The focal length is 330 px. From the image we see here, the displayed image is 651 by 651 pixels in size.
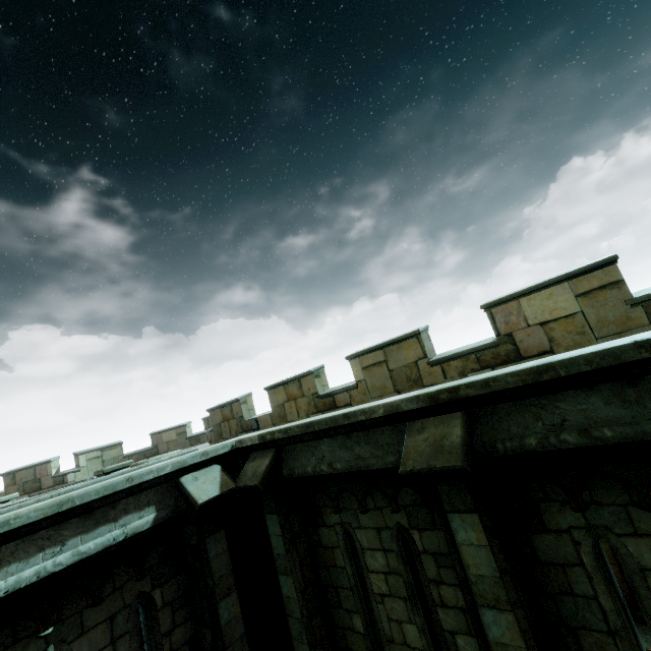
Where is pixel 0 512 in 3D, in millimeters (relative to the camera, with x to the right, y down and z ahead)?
(-5920, 3400, 5930)

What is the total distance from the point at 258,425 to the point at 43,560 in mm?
7832

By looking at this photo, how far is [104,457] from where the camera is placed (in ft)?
59.4

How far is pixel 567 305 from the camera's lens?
6.11 meters

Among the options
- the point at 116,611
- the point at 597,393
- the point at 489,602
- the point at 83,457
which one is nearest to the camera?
the point at 597,393

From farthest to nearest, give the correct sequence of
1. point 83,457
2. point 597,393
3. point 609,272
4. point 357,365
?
point 83,457 → point 357,365 → point 609,272 → point 597,393

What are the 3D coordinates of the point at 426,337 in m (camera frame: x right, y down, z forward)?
(2.54, 0.29, 8.16)

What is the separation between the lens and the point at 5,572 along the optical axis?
147 inches

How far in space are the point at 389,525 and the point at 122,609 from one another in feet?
12.7

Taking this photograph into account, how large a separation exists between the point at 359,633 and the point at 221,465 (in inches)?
133

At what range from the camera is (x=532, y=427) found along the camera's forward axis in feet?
10.8

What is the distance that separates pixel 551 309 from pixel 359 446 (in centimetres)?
466

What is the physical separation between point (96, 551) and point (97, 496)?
68 cm

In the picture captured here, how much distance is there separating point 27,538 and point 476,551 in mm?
5236

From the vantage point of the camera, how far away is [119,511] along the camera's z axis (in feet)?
15.4

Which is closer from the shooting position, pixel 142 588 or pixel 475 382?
pixel 475 382

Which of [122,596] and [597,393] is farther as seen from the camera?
[122,596]

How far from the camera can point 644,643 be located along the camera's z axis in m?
5.18

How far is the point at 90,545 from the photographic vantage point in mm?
4316

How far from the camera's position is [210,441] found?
547 inches

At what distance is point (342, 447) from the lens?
15.8 ft

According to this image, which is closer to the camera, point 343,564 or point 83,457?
point 343,564

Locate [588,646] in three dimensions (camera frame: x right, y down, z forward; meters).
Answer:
(2.60, 3.17, 3.21)
